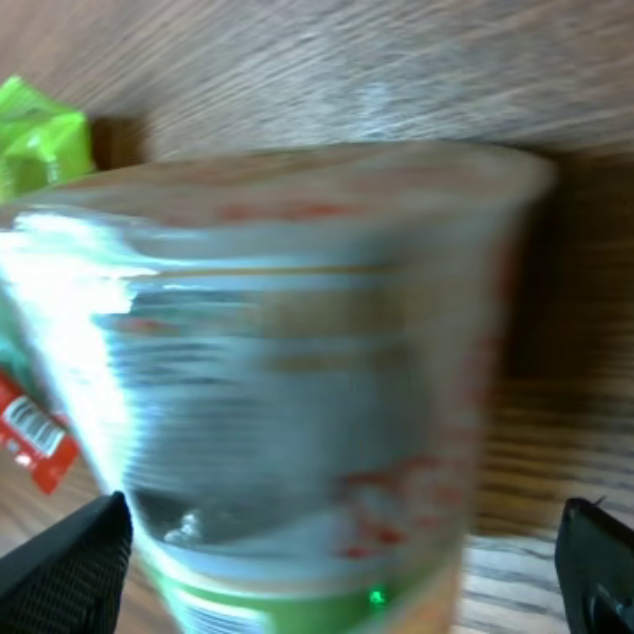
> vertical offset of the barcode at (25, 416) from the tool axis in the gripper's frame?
down: 8.9cm
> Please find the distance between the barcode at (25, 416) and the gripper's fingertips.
24.0cm
